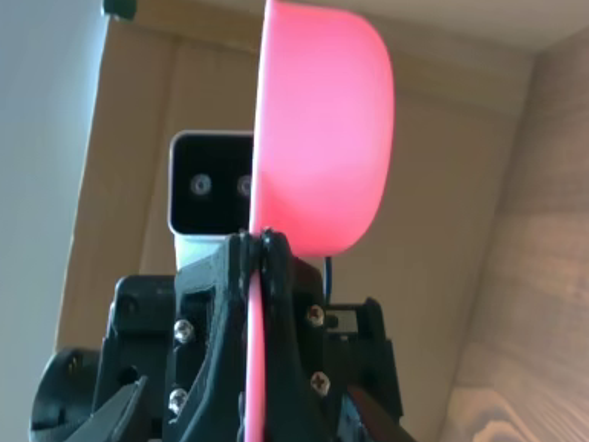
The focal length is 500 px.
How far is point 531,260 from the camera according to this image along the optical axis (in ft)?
2.496

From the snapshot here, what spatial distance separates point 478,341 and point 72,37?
2560 mm

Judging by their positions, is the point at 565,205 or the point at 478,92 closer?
the point at 565,205

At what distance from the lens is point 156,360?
0.537 feet

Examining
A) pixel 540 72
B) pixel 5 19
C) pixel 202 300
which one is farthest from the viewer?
pixel 5 19

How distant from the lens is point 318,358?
0.145m

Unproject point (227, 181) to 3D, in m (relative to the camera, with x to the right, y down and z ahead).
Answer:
(-0.027, -0.015, 0.193)

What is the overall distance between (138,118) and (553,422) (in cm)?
76.6

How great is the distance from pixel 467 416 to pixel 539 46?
2.016 feet

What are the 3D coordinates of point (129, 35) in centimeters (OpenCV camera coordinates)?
(-28.8, -32.3, 84.1)

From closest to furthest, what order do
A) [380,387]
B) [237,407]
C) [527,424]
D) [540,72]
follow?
[237,407] → [380,387] → [527,424] → [540,72]

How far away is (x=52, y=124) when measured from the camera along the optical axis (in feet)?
8.545

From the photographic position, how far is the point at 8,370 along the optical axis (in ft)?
8.998

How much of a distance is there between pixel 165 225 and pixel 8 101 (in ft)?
7.364

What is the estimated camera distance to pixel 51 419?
215 millimetres

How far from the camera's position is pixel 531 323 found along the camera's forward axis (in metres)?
0.727

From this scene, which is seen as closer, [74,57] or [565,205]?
[565,205]

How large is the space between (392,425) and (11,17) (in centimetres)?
309.4

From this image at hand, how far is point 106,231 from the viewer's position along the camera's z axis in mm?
874

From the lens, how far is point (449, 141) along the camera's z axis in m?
0.873

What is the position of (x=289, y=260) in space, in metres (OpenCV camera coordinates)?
(-0.001, 0.008, 0.101)

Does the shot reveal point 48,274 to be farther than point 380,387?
Yes

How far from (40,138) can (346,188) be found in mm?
2891
